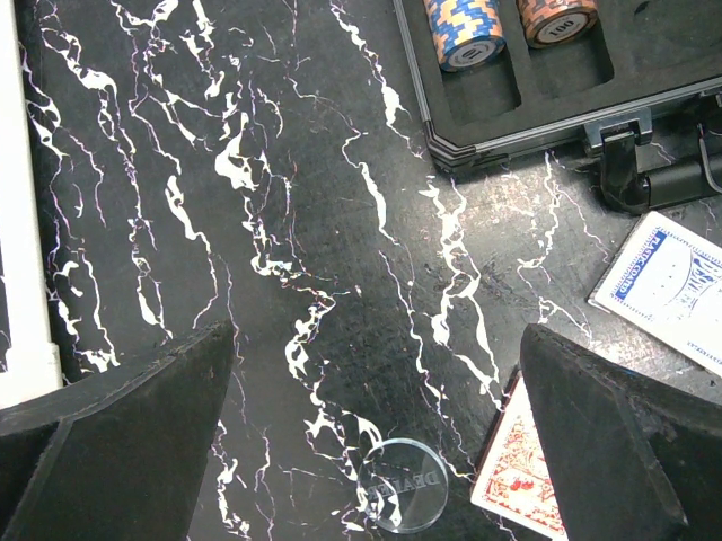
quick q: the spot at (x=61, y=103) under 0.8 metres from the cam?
Yes.
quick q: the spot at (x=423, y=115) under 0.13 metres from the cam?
No.
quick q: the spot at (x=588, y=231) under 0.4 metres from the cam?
Yes.
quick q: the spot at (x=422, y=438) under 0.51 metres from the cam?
Yes.
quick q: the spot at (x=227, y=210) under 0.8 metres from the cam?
Yes.
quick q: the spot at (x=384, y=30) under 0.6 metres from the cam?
Yes.
